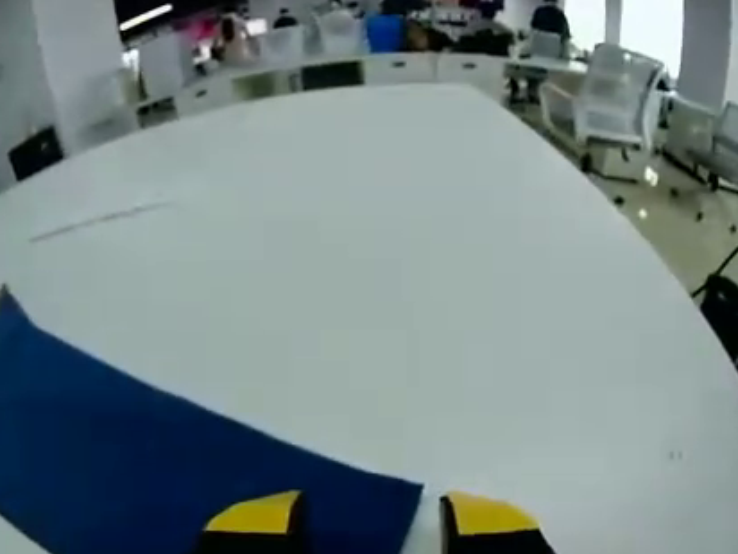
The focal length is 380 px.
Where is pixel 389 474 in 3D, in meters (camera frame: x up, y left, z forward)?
(-0.077, -0.008, 0.135)

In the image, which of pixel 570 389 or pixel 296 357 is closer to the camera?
pixel 570 389

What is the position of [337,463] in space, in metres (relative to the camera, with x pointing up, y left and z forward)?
(-0.074, 0.013, 0.139)

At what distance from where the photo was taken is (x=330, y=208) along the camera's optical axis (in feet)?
1.048

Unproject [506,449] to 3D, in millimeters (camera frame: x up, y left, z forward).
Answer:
(-70, -57, 138)

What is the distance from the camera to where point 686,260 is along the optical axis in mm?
1526

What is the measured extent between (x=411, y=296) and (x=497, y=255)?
0.242 feet

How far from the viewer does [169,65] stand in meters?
1.921

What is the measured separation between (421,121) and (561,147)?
2.530 m

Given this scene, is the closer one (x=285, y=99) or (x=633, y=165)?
(x=285, y=99)

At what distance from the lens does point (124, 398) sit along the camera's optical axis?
0.560 feet

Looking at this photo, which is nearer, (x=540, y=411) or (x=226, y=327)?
(x=540, y=411)

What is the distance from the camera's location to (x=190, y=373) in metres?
0.185

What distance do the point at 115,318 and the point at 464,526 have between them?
0.853ft

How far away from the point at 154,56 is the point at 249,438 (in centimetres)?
263.4

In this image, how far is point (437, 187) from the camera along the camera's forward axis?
341mm

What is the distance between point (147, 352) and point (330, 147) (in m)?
0.343

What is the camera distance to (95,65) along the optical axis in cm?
217.4

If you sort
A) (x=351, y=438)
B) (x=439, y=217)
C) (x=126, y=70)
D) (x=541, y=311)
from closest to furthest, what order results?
(x=351, y=438) → (x=541, y=311) → (x=439, y=217) → (x=126, y=70)

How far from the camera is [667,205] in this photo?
6.642ft

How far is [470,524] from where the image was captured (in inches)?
3.12

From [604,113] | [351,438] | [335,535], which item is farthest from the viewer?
[604,113]

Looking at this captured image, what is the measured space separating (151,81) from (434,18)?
484.7 centimetres
